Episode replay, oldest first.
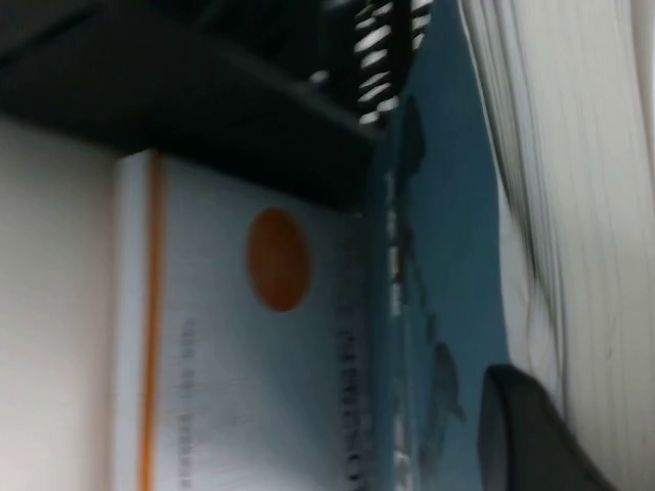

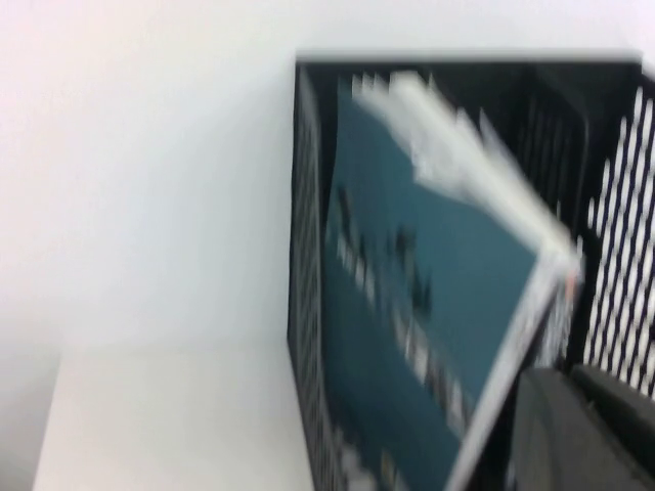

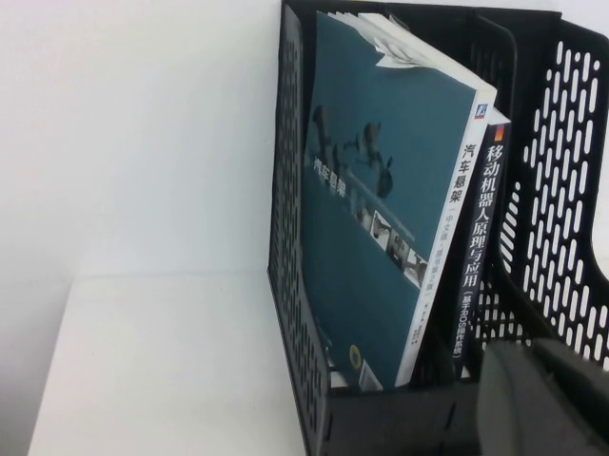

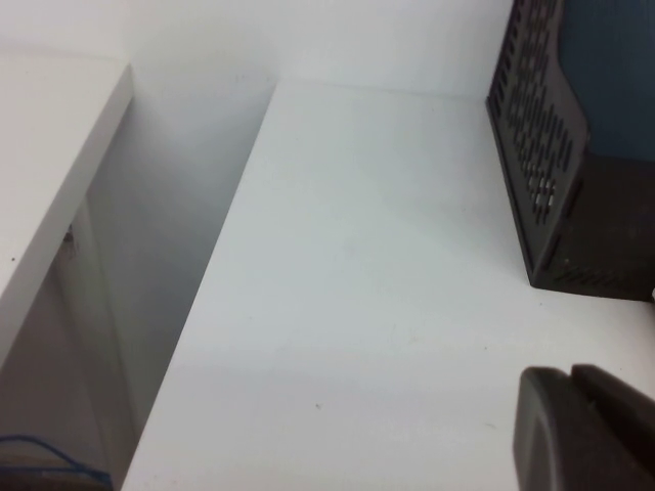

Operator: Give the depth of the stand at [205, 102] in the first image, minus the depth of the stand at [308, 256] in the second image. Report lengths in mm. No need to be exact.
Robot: -185
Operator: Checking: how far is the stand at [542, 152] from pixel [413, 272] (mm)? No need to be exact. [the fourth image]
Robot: 115
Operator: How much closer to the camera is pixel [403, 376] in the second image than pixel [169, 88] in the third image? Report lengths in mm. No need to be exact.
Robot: 126
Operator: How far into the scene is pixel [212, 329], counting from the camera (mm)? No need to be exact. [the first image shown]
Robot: 291
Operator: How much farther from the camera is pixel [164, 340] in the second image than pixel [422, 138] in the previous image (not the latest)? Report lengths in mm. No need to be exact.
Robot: 212
